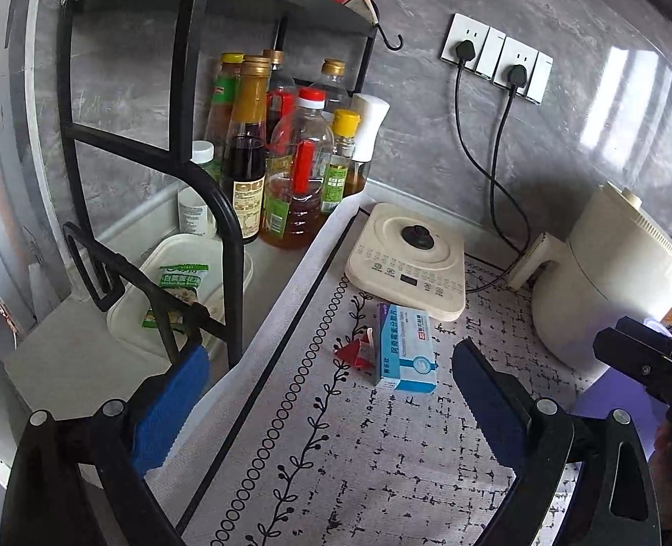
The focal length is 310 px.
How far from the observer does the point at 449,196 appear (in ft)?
1.692

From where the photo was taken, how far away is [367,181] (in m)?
0.545

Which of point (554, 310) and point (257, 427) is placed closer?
point (257, 427)

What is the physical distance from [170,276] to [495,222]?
1.699 ft

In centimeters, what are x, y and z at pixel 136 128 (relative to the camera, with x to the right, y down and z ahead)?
(-22.7, -16.2, 26.6)

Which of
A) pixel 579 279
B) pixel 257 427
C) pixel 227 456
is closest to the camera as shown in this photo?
pixel 227 456

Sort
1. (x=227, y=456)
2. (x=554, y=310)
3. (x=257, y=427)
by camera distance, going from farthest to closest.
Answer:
1. (x=554, y=310)
2. (x=257, y=427)
3. (x=227, y=456)

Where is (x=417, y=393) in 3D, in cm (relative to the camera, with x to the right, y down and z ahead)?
(8.9, 13.1, 30.7)

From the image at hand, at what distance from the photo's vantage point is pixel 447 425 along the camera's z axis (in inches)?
11.16

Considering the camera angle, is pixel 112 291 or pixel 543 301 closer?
pixel 112 291

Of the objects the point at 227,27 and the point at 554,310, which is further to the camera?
the point at 554,310

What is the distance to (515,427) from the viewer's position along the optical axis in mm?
66

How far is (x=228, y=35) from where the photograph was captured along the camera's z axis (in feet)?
1.032

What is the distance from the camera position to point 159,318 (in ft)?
0.581

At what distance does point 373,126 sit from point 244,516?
49.9 cm

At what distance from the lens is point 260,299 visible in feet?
1.170

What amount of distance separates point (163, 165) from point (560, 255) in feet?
1.677

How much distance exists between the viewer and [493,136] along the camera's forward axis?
16.71 inches

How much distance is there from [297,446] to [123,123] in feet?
1.216

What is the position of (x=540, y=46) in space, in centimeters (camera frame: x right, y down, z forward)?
(32.6, -34.9, 29.9)

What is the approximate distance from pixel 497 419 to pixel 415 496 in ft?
0.723

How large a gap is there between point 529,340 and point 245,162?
1.563 feet

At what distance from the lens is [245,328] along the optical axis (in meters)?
0.321
